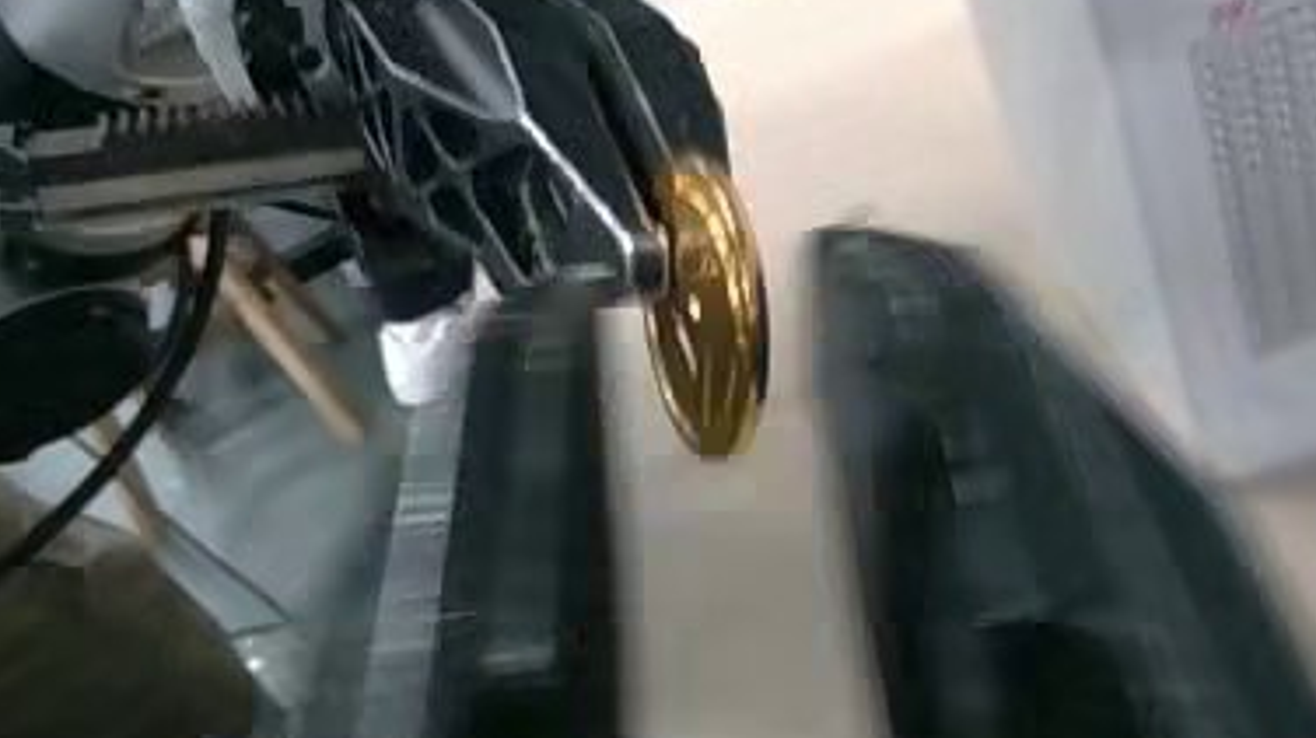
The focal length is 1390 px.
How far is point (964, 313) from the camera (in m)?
0.081
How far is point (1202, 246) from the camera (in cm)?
27.8
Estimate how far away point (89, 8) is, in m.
0.300
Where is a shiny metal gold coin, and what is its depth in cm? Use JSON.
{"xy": [708, 320], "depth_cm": 10.6}
